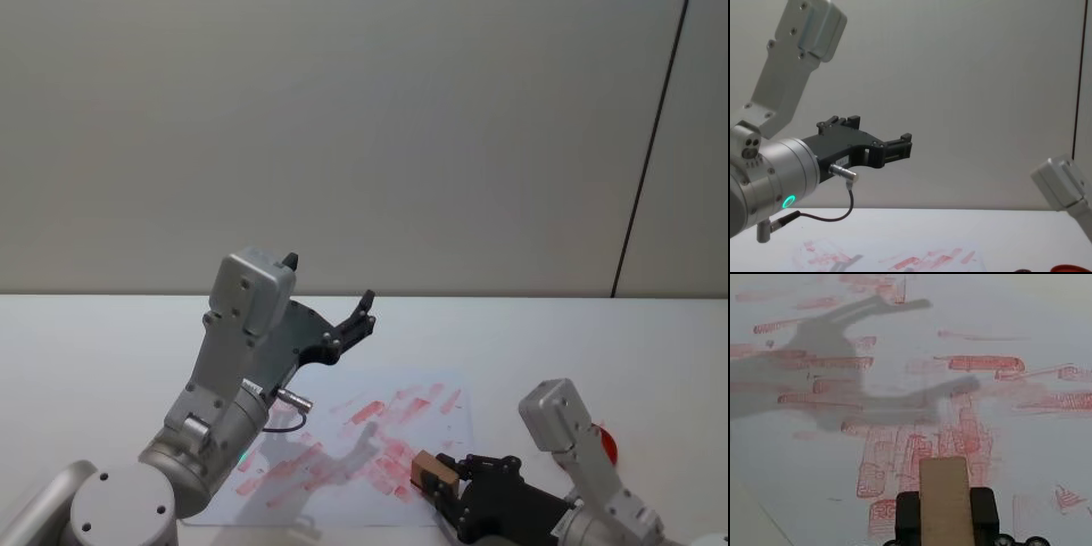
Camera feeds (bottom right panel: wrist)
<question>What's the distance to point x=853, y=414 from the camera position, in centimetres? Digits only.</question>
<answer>24</answer>
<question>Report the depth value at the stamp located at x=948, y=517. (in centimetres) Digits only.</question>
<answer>16</answer>
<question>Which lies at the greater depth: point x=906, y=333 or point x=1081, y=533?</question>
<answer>point x=906, y=333</answer>
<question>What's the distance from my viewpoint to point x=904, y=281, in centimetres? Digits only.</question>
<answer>33</answer>
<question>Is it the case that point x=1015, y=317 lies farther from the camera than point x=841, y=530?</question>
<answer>yes</answer>
